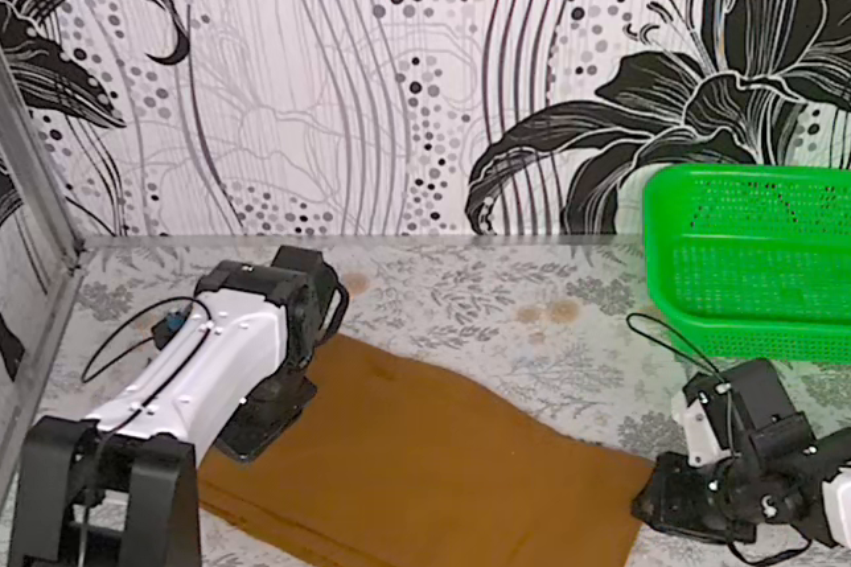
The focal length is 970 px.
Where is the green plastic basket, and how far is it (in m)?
(752, 264), 1.211 m
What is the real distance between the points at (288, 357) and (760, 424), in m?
0.36
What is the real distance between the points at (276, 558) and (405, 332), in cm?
31.5
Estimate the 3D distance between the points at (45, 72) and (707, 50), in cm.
73.7
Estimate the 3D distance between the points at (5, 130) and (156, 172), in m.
0.17
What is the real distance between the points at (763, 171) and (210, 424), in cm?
81.2
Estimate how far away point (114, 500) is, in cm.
52.4
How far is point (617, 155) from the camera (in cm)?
119.1
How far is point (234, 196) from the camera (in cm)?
121.9
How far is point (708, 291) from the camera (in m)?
1.18
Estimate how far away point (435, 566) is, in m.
0.94
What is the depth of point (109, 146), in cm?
115.7
